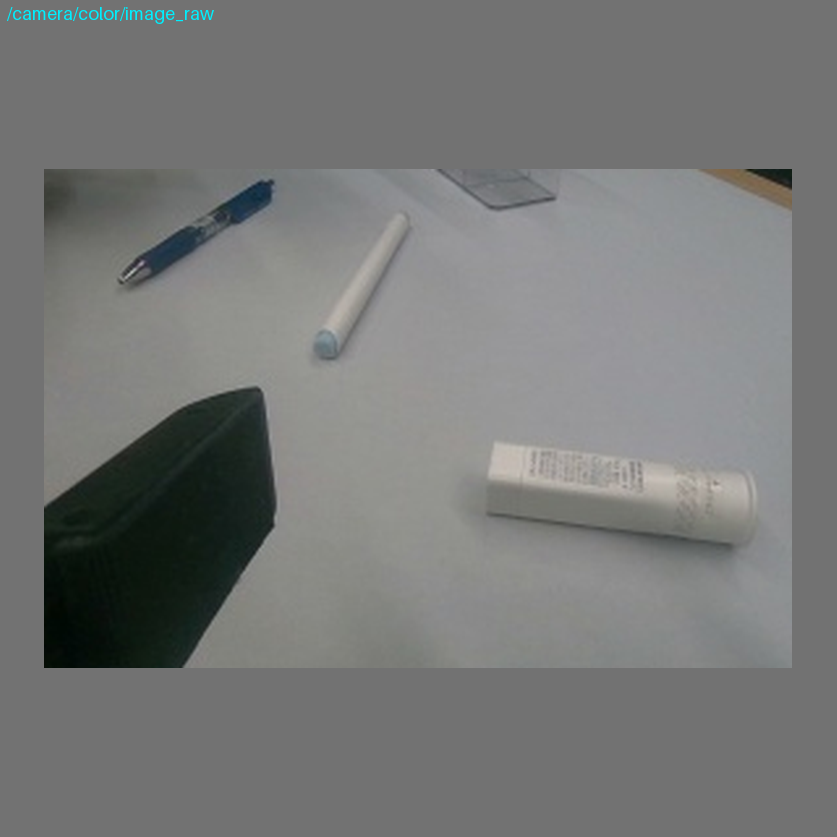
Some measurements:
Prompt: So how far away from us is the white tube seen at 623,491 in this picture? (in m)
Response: 0.187 m

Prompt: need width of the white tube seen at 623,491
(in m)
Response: 0.024 m

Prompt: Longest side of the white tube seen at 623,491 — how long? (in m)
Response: 0.087 m

